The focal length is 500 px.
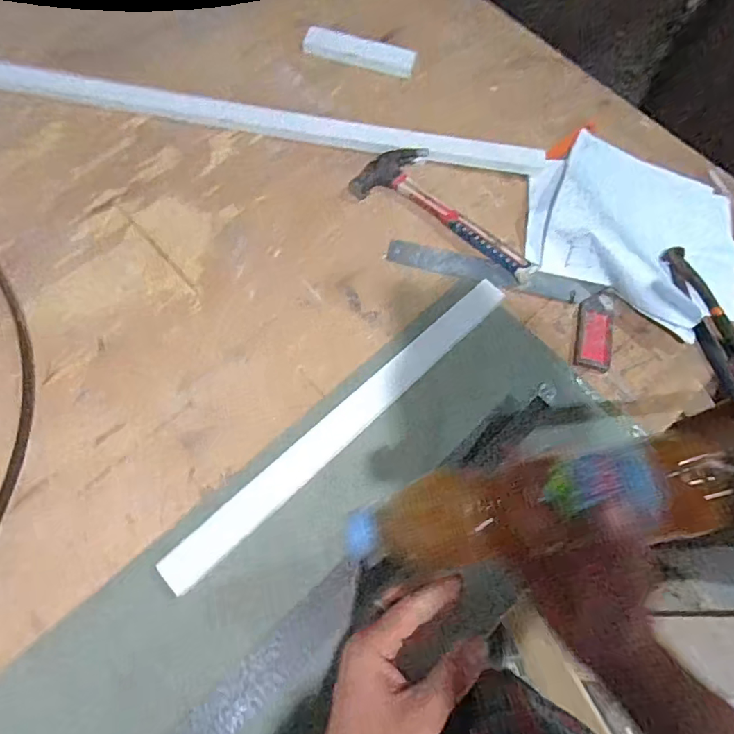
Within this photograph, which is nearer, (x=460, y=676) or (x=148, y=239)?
(x=460, y=676)

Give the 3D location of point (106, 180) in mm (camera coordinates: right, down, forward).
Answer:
(-363, -260, 700)

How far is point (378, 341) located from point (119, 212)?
0.397m

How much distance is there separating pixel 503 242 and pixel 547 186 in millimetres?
112

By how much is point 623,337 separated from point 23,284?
0.756m

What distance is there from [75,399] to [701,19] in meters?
1.995

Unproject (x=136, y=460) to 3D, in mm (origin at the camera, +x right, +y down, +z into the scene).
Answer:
(-259, 105, 563)

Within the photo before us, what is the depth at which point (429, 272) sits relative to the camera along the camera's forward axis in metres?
0.661

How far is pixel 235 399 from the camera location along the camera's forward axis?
599 millimetres

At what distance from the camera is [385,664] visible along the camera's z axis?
1.071 ft

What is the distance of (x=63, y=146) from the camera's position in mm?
723

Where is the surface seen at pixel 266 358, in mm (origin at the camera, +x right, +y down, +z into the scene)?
(-124, -11, 619)

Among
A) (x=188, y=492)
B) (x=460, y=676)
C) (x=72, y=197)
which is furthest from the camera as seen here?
(x=72, y=197)

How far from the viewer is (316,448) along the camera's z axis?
561 mm

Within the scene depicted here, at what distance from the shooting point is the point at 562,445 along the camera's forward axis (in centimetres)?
58.5

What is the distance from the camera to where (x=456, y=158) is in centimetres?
72.7

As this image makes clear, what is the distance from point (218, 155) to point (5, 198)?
0.289m

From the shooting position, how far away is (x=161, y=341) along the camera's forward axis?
61.9cm

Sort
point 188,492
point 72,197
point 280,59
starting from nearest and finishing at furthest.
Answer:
point 188,492, point 72,197, point 280,59

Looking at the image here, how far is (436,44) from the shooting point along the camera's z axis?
78.6 centimetres

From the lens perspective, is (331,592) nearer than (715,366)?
Yes

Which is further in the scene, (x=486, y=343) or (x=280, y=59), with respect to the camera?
(x=280, y=59)

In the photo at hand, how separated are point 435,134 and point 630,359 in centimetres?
41.3
